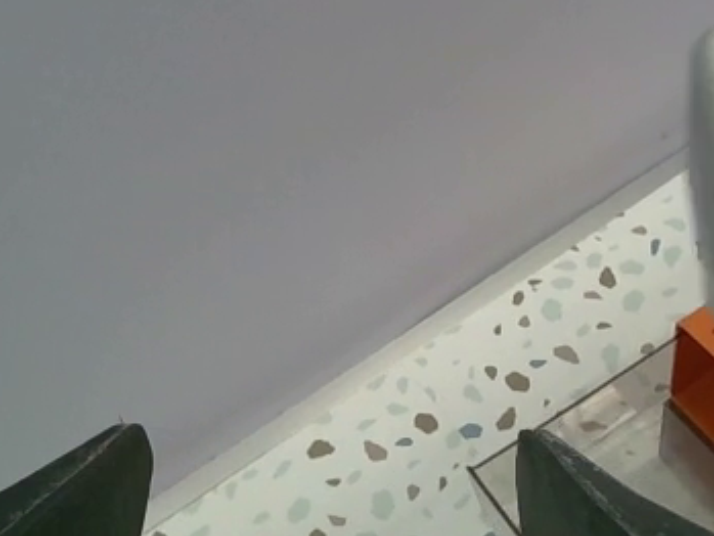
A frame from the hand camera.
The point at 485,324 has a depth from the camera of 59.8cm.
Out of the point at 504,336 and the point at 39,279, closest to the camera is the point at 39,279.
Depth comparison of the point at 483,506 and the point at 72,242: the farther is the point at 483,506.
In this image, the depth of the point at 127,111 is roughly 39.8cm.
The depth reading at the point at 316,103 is 45.5cm.
